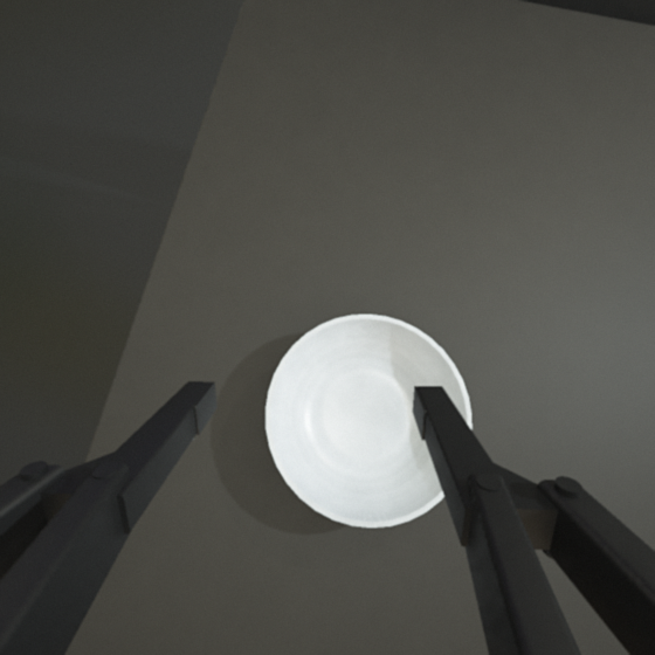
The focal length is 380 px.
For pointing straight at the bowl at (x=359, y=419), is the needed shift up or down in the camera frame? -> down
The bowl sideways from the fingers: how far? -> right: 2.1 cm
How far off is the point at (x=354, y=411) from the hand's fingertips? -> roughly 15.0 cm
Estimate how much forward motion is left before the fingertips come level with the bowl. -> roughly 12.5 cm
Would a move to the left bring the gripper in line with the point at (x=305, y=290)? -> yes
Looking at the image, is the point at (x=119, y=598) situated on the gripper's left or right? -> left
